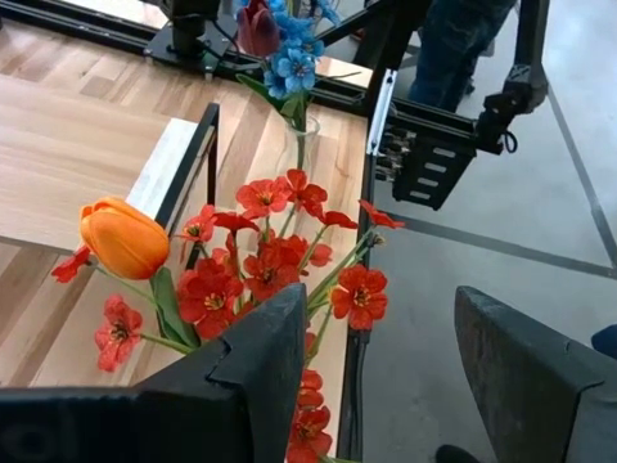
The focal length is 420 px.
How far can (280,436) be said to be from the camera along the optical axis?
0.081 meters

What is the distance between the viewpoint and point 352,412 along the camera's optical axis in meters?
0.460

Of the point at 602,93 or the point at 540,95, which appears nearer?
the point at 540,95

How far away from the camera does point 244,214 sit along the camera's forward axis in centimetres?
26.0

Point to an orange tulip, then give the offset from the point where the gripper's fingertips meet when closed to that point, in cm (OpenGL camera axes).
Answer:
(124, 239), offset (-10.7, 1.6, -9.7)

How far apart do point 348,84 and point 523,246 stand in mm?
1398

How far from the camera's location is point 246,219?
253 mm

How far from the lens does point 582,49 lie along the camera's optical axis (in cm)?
333.2

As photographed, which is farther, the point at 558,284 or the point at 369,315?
the point at 558,284

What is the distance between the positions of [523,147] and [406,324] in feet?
4.819

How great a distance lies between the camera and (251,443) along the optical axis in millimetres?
64

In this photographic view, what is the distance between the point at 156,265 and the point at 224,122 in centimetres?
55.2

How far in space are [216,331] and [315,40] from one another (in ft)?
1.010

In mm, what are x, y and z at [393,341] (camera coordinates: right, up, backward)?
(302, -387, -1441)

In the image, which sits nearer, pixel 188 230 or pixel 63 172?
pixel 188 230

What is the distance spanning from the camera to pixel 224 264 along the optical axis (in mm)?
244

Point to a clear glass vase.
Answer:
(301, 125)

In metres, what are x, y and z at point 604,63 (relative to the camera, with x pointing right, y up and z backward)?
(2.508, 1.425, -3.279)

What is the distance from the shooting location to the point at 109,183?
416 mm
